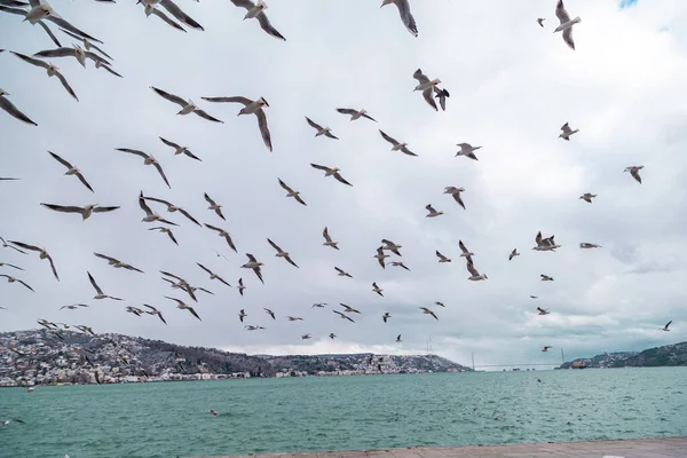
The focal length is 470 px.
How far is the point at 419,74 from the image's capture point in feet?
38.3

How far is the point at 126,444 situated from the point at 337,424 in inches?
589

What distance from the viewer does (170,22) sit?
7754 mm

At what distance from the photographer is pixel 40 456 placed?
94.8ft

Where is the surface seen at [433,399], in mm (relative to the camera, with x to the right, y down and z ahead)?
(12810, 24233, 67688)

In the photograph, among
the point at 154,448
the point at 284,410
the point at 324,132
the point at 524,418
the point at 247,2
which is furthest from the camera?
the point at 284,410

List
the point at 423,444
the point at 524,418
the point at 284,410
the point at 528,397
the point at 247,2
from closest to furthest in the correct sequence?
the point at 247,2 < the point at 423,444 < the point at 524,418 < the point at 284,410 < the point at 528,397

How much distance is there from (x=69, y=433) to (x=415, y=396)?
1939 inches

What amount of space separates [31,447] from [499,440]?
30.9 meters

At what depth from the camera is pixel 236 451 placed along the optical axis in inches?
1021

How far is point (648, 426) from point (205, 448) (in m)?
30.0

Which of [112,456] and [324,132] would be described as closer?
[324,132]

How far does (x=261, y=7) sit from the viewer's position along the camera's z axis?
7797 mm

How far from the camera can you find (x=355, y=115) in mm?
12797

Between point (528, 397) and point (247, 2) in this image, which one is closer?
point (247, 2)

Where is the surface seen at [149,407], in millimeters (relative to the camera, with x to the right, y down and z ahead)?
(-29755, 27297, 72812)

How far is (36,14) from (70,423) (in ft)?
179

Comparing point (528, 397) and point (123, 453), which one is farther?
point (528, 397)

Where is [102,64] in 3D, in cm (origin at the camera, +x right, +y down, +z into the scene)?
(-503, -343, 991)

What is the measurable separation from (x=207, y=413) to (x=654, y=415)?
45.8 m

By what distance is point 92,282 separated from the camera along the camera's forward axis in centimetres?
1623

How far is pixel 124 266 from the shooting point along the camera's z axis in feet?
51.1

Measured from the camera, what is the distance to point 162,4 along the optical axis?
24.2 feet
